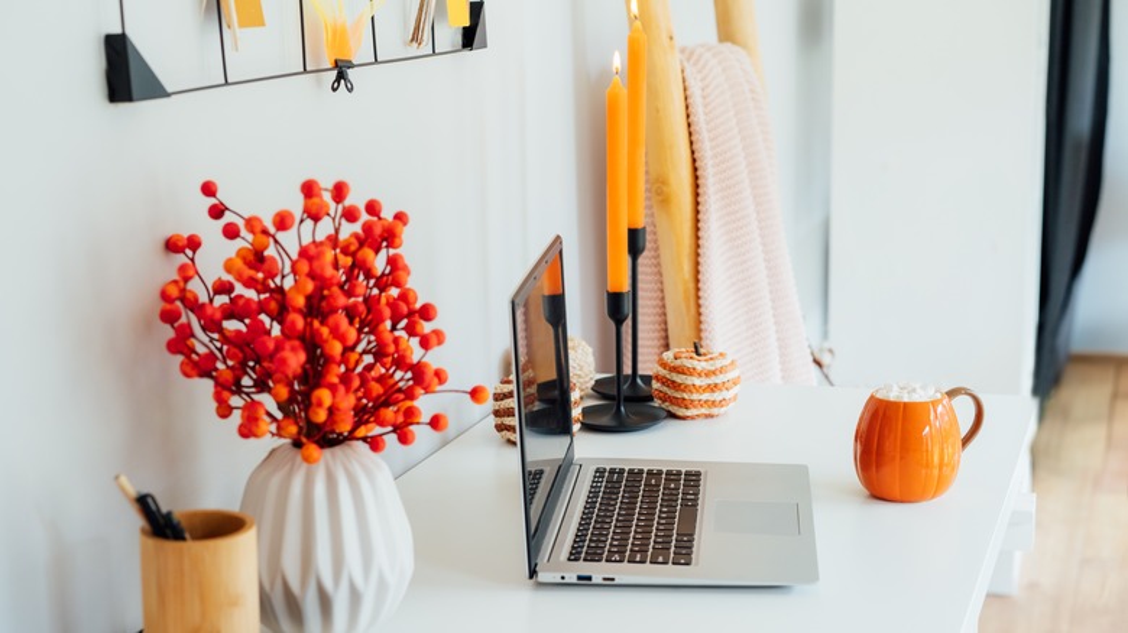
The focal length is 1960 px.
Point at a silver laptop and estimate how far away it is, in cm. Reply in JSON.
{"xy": [638, 492], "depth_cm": 182.2}
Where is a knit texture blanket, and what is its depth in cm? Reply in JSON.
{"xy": [733, 229], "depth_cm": 243.5}
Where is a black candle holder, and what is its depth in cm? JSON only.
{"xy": [635, 379], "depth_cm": 217.9}
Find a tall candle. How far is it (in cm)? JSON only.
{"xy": [616, 184], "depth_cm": 202.4}
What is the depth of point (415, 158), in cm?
194.4
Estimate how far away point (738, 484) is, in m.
1.849
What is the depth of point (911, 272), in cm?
328.3
